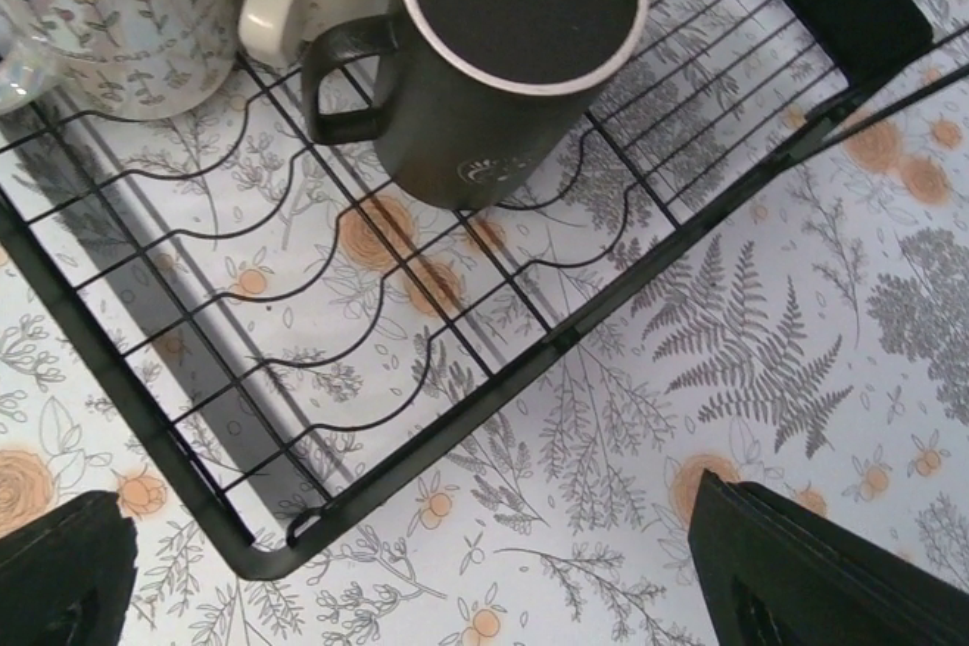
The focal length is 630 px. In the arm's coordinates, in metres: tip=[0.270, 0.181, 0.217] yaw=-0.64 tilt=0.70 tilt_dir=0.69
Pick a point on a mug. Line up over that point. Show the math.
Mug: pixel (504, 38)
Where the gripper would land: (343, 472)
Error right in the image ~ 0.037 m
Error up in the image ~ 0.135 m
Image right, in the arm's axes = (cos(yaw), sin(yaw)) = (cos(-0.64), sin(-0.64)) = (0.802, -0.597)
Image up, in the arm's axes = (-sin(yaw), cos(yaw)) = (0.597, 0.802)
Move = error right * image right + error up * image up = 0.037 * (0.802, -0.597) + 0.135 * (0.597, 0.802) = (0.110, 0.086) m
Goal = tip + move = (0.270, 0.181) + (0.110, 0.086) = (0.380, 0.267) m
Length of the move = sqrt(0.110**2 + 0.086**2) = 0.140 m
Lined up before moving (within 0.02 m)? 0.140 >= 0.02, so no
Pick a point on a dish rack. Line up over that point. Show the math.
Dish rack: pixel (790, 28)
Where the gripper would land: (343, 472)
Error right in the image ~ 0.251 m
Error up in the image ~ 0.251 m
Image right, in the arm's axes = (cos(yaw), sin(yaw)) = (cos(-0.64), sin(-0.64)) = (0.802, -0.597)
Image up, in the arm's axes = (-sin(yaw), cos(yaw)) = (0.597, 0.802)
Move = error right * image right + error up * image up = 0.251 * (0.802, -0.597) + 0.251 * (0.597, 0.802) = (0.351, 0.051) m
Goal = tip + move = (0.270, 0.181) + (0.351, 0.051) = (0.621, 0.232) m
Length of the move = sqrt(0.351**2 + 0.051**2) = 0.355 m
Lined up before moving (within 0.02 m)? 0.355 >= 0.02, so no
